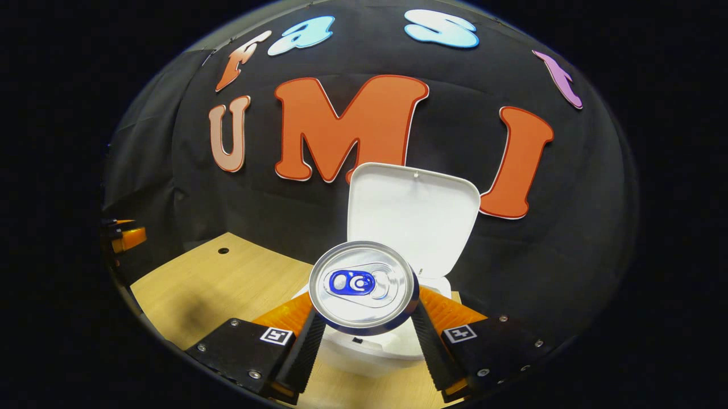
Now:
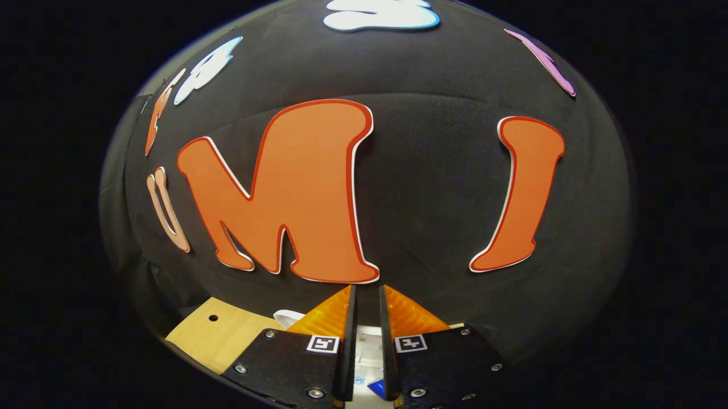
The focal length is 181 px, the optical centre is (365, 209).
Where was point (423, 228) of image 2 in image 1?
[446, 159]
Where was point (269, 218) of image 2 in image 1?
[348, 133]
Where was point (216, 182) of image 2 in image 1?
[312, 106]
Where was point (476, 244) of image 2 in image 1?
[482, 183]
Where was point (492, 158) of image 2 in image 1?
[495, 128]
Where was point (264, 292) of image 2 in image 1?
[303, 206]
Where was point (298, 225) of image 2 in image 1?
[367, 141]
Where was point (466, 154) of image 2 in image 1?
[477, 121]
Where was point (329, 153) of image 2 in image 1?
[401, 103]
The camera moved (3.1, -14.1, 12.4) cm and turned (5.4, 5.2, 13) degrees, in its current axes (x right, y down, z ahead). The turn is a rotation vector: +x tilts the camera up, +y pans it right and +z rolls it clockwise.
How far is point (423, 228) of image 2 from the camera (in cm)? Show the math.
Match in image 1: (446, 159)
Lens distortion: too large to triangulate
Depth by eye ≈ 22.5 cm
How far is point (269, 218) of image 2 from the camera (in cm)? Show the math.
Match in image 1: (348, 133)
Lens distortion: too large to triangulate
Depth by eye ≈ 22.5 cm
